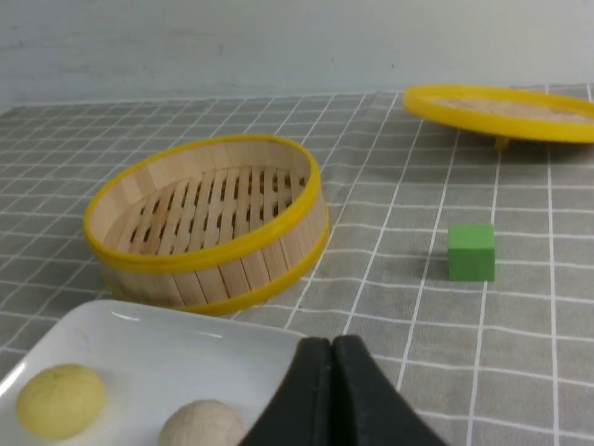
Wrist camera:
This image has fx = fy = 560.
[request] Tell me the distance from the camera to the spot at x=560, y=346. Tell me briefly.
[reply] It's roughly 15.1 in from the lens.
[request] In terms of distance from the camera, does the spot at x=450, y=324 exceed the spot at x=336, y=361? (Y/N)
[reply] Y
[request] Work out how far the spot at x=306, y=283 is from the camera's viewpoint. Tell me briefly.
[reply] It's roughly 19.5 in from the lens.
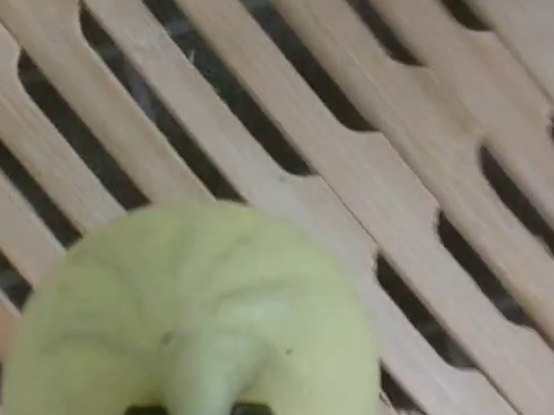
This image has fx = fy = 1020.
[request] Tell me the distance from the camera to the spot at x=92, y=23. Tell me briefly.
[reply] It's roughly 7.6 in from the lens.
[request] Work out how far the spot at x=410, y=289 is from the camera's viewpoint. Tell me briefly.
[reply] It's roughly 8.0 in from the lens.
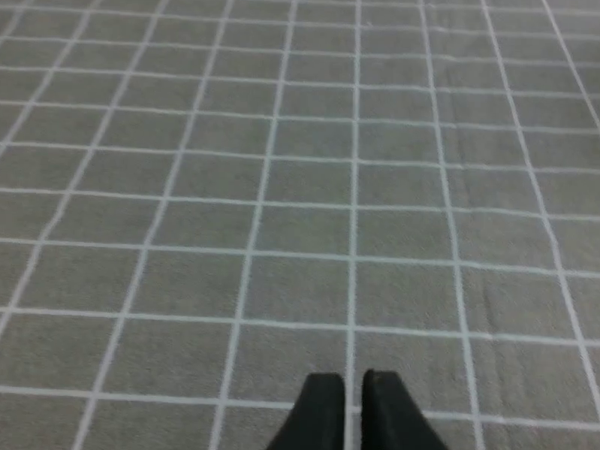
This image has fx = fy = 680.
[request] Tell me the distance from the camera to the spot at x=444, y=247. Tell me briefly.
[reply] It's roughly 12.4 in from the lens.
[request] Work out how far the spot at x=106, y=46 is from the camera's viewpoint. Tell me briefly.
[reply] It's roughly 18.3 in from the lens.
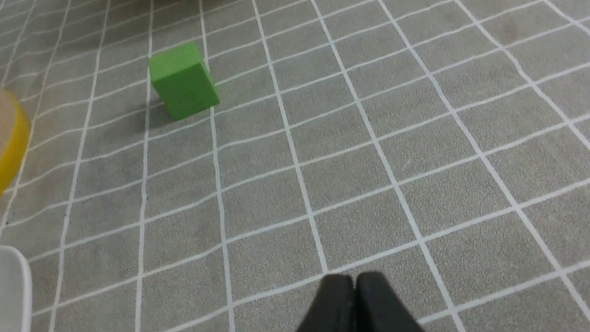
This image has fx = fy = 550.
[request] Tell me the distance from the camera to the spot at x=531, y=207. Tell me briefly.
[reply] It's roughly 10.2 in from the lens.
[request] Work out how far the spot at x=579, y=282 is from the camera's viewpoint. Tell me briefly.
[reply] It's roughly 8.8 in from the lens.
